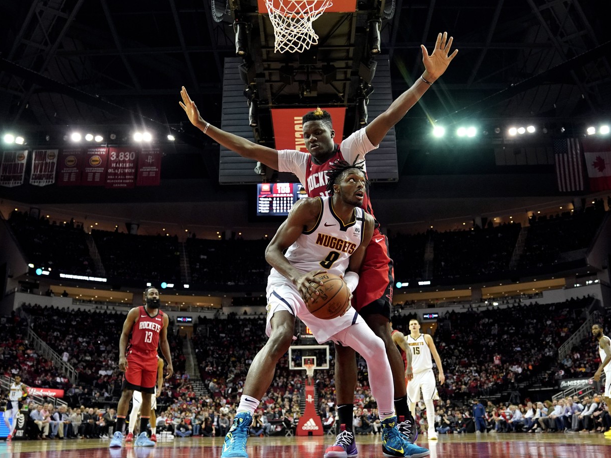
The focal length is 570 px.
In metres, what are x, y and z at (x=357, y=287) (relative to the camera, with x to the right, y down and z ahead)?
(0.36, 0.41, 4.00)

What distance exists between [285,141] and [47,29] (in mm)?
12578

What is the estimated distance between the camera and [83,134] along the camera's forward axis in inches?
957

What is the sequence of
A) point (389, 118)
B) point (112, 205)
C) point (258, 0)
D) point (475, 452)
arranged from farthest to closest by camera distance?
point (112, 205) → point (258, 0) → point (475, 452) → point (389, 118)

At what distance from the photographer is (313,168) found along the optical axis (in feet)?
13.6

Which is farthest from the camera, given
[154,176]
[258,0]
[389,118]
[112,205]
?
[112,205]

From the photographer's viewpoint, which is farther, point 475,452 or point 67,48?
point 67,48

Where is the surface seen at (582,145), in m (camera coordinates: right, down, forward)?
(11.84, -3.56, 24.56)

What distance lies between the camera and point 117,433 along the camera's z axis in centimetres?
649

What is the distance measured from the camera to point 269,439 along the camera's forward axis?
42.0ft

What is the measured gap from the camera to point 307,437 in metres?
15.4

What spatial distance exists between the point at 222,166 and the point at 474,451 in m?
9.49

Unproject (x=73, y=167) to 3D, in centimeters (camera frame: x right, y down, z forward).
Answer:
(-965, -257, 2389)

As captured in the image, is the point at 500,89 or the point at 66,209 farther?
the point at 66,209

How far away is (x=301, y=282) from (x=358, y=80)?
309 inches

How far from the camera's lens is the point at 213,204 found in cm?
3583

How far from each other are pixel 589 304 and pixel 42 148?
27.5m

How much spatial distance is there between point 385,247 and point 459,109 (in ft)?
71.9

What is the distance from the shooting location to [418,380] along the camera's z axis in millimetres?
9463

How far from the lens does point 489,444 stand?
6.55m

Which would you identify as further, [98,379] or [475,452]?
[98,379]

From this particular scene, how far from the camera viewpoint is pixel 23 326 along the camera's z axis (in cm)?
2770

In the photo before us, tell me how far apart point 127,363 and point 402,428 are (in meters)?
4.10
